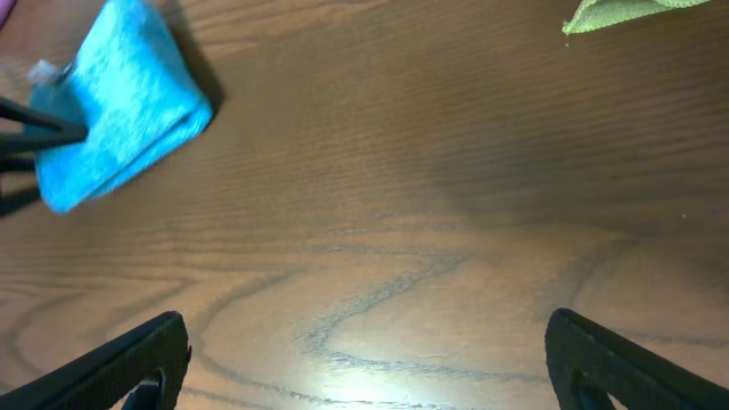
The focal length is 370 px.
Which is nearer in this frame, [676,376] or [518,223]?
[676,376]

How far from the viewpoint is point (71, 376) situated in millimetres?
65

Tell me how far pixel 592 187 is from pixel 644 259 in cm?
4.2

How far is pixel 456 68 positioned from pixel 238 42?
0.178 m

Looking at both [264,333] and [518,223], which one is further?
[264,333]

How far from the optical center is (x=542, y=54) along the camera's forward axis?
0.702ft

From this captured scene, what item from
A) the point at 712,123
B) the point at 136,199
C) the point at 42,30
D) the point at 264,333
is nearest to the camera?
the point at 712,123

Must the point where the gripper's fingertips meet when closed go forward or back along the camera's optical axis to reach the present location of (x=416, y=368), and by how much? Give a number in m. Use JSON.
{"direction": "forward", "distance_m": 0.112}

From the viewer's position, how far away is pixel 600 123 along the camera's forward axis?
0.197 m

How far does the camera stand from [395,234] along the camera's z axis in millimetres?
225

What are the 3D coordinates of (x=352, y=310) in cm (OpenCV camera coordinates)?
(-0.5, 6.5, 22.6)

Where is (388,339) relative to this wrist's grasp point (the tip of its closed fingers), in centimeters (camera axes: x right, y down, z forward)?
(1.6, 4.5, 12.0)

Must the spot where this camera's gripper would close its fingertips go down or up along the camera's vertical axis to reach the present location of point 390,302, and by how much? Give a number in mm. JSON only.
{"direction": "down", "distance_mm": 24}

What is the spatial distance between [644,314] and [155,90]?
33.2 centimetres

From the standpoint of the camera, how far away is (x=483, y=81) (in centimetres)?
22.3

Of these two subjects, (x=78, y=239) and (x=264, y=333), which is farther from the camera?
(x=78, y=239)

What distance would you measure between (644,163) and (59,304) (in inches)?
17.12

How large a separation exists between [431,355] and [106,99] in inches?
11.73

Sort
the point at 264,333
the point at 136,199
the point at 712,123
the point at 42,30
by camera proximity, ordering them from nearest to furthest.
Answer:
the point at 712,123 < the point at 264,333 < the point at 136,199 < the point at 42,30

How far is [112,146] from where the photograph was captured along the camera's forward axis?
28.1cm

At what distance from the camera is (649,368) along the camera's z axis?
64mm

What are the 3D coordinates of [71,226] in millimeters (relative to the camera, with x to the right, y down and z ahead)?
(-258, 20, 326)

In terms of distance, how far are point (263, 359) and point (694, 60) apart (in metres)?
0.296

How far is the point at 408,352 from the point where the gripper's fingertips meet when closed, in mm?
129

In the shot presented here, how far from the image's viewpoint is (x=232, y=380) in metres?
0.244

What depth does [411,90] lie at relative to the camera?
0.238 metres

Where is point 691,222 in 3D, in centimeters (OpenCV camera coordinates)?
(15.9, 0.9, 17.6)
